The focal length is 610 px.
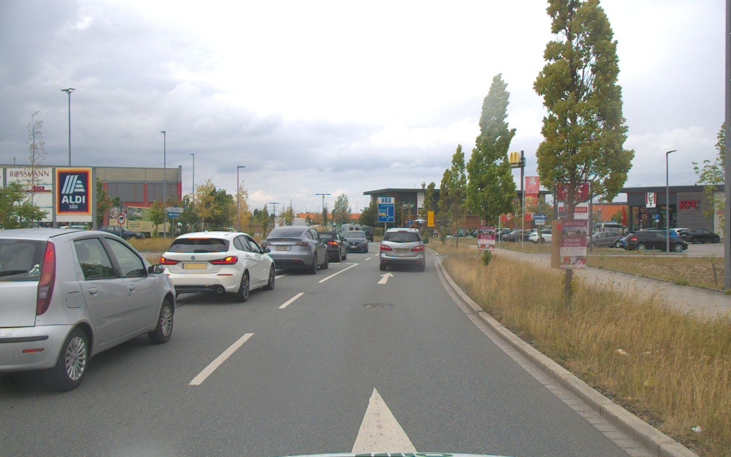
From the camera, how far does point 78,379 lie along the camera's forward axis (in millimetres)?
5797

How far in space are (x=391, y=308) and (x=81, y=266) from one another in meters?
6.98

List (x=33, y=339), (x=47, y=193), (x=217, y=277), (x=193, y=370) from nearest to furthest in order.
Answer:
(x=33, y=339)
(x=193, y=370)
(x=217, y=277)
(x=47, y=193)

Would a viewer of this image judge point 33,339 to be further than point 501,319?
No

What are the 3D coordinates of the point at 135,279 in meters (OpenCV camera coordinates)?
(-2.75, 0.61, 7.15)

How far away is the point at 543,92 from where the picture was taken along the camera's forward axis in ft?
37.2

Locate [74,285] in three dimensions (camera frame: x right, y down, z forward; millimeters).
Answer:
(-2808, 545, 5810)

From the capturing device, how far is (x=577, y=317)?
8.86 metres

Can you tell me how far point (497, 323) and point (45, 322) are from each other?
21.2 ft

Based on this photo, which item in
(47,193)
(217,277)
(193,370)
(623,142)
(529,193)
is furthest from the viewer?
(529,193)

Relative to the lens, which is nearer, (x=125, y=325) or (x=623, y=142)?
(x=125, y=325)

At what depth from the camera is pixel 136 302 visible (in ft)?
23.0

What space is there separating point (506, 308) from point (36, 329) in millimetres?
7678

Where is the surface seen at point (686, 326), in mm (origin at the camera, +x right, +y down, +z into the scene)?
(4225, 1308, 8256)

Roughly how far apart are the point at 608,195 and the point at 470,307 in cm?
339

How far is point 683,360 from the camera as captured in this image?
683 centimetres

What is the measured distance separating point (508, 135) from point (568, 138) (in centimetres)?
1110

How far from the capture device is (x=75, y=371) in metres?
5.69

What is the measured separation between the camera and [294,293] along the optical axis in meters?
15.0

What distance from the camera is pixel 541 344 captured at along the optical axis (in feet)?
25.9

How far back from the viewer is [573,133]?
35.1 ft

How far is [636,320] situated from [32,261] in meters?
8.24
